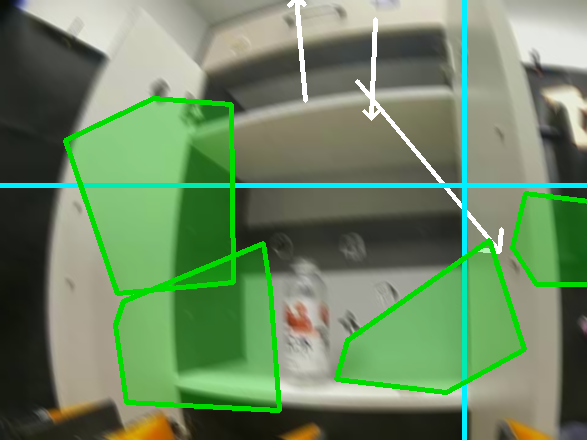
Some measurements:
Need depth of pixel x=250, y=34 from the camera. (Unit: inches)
30.7 in
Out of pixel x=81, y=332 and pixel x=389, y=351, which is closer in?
pixel x=81, y=332
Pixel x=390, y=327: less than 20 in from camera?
no
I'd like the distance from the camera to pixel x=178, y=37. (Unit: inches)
30.4 in
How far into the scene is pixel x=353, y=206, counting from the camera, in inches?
34.9 in
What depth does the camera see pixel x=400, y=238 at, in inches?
32.1 in
